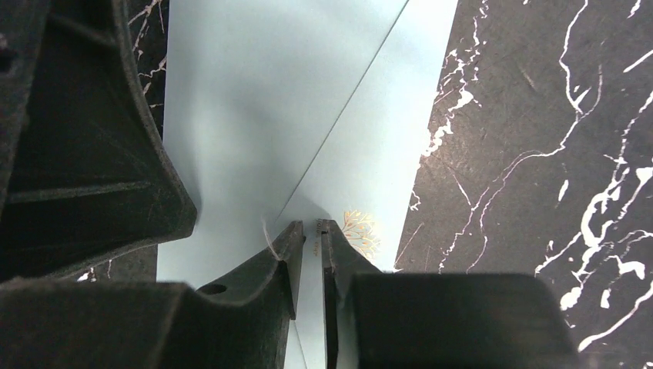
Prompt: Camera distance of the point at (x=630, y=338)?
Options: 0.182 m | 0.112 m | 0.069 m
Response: 0.182 m

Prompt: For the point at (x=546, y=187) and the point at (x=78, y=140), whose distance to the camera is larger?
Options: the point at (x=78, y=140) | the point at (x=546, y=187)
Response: the point at (x=546, y=187)

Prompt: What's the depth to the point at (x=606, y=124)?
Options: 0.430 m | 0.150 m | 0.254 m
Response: 0.150 m

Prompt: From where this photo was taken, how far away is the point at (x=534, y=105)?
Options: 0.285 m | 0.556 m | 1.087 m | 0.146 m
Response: 0.146 m

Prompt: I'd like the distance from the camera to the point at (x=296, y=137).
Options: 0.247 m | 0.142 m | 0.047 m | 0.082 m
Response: 0.142 m

